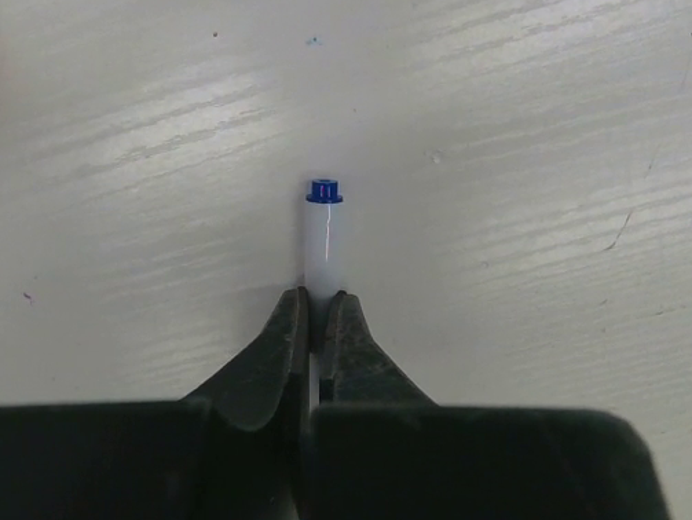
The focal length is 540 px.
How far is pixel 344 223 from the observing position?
0.144m

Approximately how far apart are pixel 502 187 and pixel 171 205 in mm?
88

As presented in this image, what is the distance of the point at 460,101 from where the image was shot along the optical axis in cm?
13.6

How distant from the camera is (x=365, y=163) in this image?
0.458ft

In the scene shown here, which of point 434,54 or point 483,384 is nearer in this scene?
point 434,54

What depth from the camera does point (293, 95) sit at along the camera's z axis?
0.437 feet

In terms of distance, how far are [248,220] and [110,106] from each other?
44 millimetres

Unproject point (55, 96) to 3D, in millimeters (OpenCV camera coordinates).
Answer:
(-72, -40, 130)

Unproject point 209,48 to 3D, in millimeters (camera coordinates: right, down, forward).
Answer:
(-33, -51, 129)

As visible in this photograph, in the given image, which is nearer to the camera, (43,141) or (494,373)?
(43,141)

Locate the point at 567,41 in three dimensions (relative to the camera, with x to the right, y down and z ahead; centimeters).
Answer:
(5.6, -5.5, 13.3)

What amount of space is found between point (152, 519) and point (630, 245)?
0.151 meters

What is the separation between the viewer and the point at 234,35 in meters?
0.128

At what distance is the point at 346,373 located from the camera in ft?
0.288

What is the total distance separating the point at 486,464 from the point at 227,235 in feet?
0.395

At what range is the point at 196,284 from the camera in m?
0.147

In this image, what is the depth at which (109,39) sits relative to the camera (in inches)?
4.99

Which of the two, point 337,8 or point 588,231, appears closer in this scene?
point 337,8

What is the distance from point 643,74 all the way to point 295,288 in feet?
0.350

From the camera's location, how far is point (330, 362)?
94 millimetres

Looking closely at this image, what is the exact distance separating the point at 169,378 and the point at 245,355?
70mm
